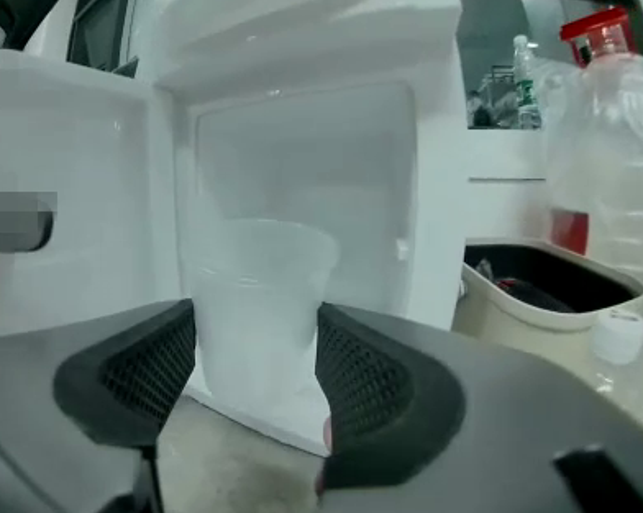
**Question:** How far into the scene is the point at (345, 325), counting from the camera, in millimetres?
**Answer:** The point at (345, 325) sits about 88 millimetres away.

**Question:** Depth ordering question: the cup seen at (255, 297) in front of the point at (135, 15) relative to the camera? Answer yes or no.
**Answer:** yes

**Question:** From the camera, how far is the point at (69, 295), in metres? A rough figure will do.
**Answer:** It's 0.17 metres away.

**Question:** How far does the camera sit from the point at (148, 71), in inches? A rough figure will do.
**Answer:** 7 inches.

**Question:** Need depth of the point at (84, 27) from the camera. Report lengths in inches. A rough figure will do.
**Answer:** 36 inches or so.

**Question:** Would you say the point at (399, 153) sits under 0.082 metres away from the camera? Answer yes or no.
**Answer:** no

